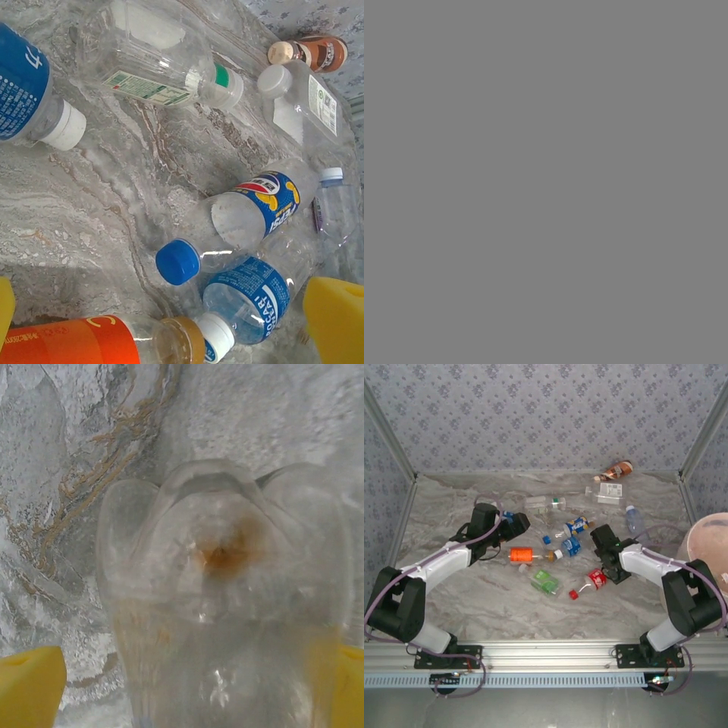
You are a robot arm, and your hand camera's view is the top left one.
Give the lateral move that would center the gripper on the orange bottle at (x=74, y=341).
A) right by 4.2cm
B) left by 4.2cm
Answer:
B
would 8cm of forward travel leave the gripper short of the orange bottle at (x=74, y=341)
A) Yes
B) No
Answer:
B
